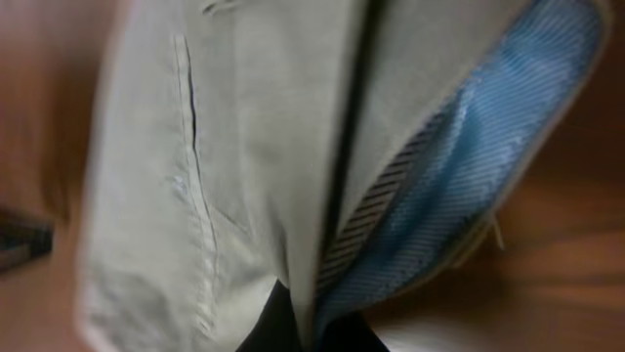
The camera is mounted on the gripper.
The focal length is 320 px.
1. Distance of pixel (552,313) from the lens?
Its depth is about 158 mm.
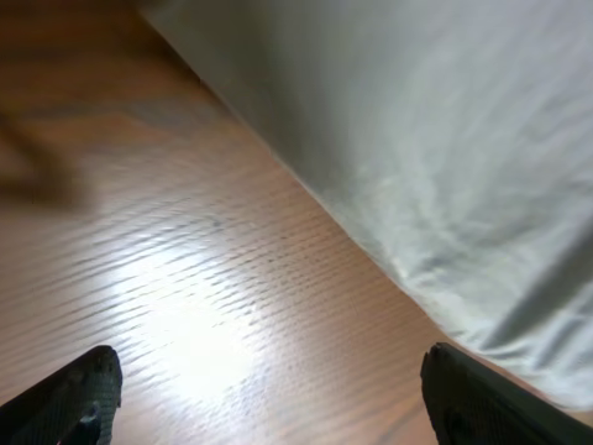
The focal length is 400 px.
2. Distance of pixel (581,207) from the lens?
Its depth is about 235 mm.
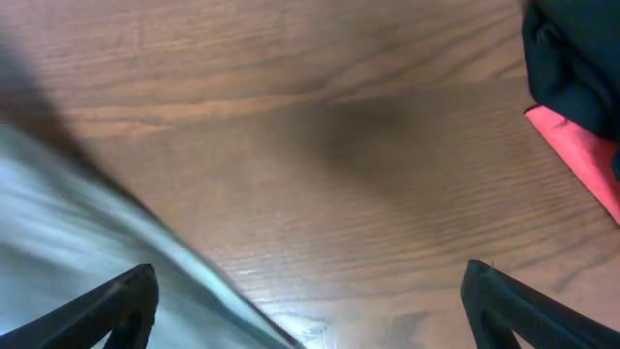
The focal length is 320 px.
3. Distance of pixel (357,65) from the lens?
Its depth is about 282 mm.
